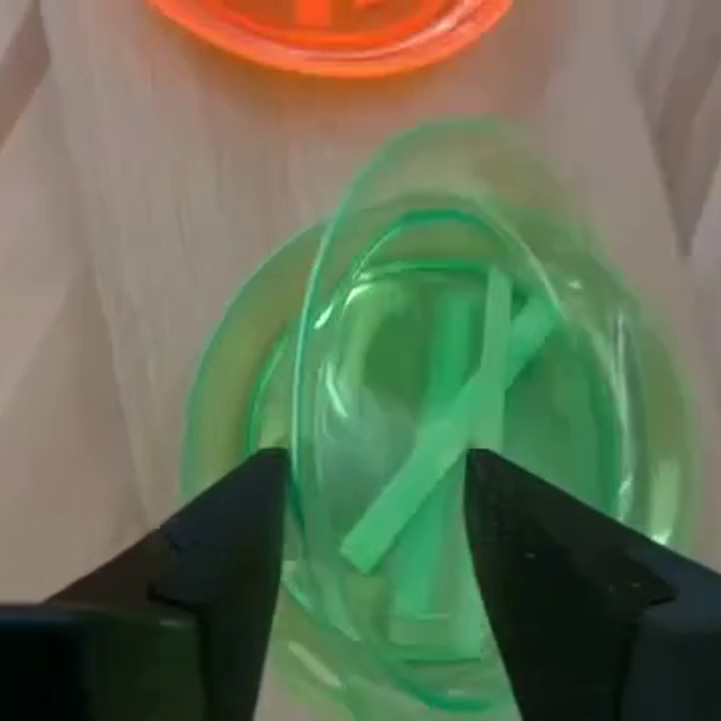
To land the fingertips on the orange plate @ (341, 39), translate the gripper 6 millimetres left, 83 millimetres up and 128 millimetres forward.
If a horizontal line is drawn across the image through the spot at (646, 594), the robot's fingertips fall above it.
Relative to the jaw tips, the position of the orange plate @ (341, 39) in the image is higher.
